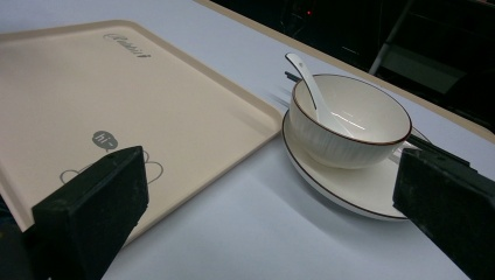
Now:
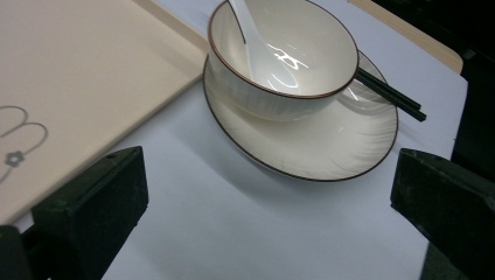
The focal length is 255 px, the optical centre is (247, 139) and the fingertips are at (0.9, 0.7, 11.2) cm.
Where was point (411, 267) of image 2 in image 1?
out of view
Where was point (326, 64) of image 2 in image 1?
[381, 127]
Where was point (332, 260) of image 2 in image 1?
out of view
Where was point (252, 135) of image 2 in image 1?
[323, 181]
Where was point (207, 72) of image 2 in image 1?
[285, 128]
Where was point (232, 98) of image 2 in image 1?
[307, 147]
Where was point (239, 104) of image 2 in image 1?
[312, 151]
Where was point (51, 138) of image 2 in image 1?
[165, 173]
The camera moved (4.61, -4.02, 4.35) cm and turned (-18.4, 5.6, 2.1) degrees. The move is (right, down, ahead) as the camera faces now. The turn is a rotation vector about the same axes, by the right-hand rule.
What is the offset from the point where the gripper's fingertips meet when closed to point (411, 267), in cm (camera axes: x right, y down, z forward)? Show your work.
Match in image 1: out of view, so can't triangulate
Depth ≈ 19.9 cm
Right of the camera ≈ 13.0 cm
Down from the camera ≈ 10.1 cm
Offset = (right, down, depth) − fingertips = (13.0, 10.1, 19.9) − (0.9, 0.7, 11.2) = (12.1, 9.4, 8.7) cm
Would the fingertips close on that exact spot? no
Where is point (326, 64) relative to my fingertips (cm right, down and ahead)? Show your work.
Match in image 1: (381, 127)
Lens distortion: small
Corrected for the turn = (381, 127) rotated by (18.4, -5.6, -2.1) degrees = (357, 38)
Parallax in x = 357 − 326 = 31 px
Pixels from centre = 357 − 247 = 110 px
Depth = (focal length × move right − pixels from centre × move ahead) ÷ parallax = (255 × 4.61 − 110 × 4.35) ÷ 31 = (1175.55 − 478.5) ÷ 31 = 697.05 ÷ 31 = 22.5 cm
Right of the camera = (x − centre x) × depth ÷ focal length = (326 − 247) × 22.5 ÷ 255 = 7.0 cm
Down from the camera = (y − centre y) × depth ÷ focal length = (64 − 139) × 22.5 ÷ 255 = -6.6 cm
Offset = (right, down, depth) − fingertips = (7.0, -6.6, 22.5) − (0.9, 0.7, 11.2) = (6.1, -7.3, 11.3) cm
Would the fingertips close on that exact spot? no
